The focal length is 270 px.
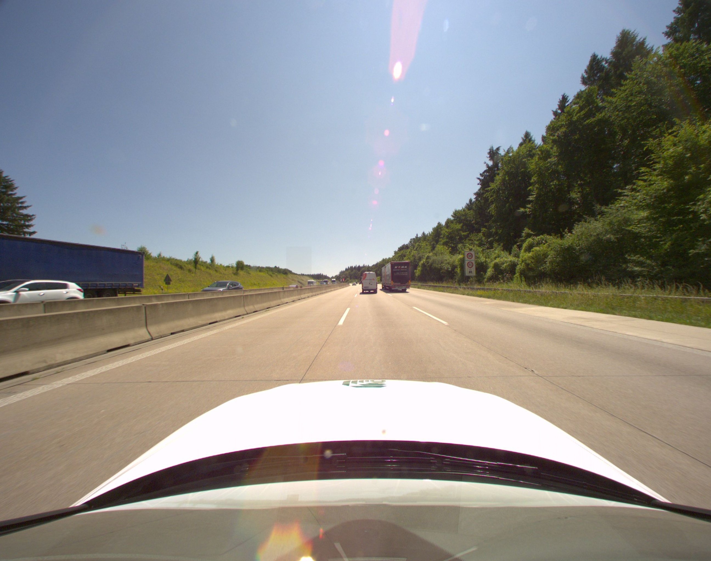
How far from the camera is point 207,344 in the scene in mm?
6778

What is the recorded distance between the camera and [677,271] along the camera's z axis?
11.6 metres

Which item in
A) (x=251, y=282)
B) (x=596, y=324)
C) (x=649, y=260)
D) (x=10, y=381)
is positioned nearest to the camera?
(x=10, y=381)

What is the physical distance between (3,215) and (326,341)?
83498 millimetres

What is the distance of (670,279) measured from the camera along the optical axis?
457 inches

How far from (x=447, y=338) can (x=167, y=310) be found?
8457mm

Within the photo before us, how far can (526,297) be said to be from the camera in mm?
16689

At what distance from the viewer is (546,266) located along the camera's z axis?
20787mm

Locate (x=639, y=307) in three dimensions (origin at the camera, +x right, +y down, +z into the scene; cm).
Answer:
(1080, 110, 1029)

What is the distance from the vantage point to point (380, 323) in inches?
384

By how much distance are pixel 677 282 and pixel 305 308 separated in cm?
1868

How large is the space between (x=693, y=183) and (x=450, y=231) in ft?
212

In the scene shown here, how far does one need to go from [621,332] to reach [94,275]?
2780 cm

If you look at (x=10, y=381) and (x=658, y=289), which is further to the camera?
(x=658, y=289)

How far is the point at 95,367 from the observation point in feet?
16.7

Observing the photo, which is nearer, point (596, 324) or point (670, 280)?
point (596, 324)

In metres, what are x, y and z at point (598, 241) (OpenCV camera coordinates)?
(14.64, -2.25, 16.35)

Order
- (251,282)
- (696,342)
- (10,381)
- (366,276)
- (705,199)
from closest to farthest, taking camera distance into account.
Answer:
1. (10,381)
2. (696,342)
3. (705,199)
4. (366,276)
5. (251,282)

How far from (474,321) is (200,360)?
340 inches

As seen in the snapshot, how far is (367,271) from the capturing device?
35.7 m

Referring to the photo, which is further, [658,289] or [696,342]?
[658,289]

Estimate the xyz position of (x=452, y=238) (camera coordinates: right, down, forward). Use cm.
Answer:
(2572, -1109, 7432)

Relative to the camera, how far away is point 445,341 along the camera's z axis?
661cm
